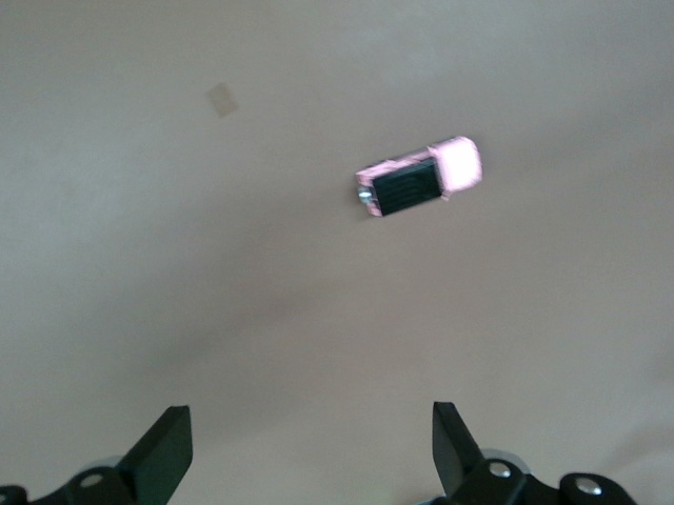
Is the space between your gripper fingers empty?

Yes, it's empty.

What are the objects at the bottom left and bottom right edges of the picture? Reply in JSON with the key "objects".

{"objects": "gripper fingers"}

Is the separation between pixel <394, 308> and the camera under 10 inches?

No

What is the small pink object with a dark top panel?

It looks like a small pink toy vehicle.

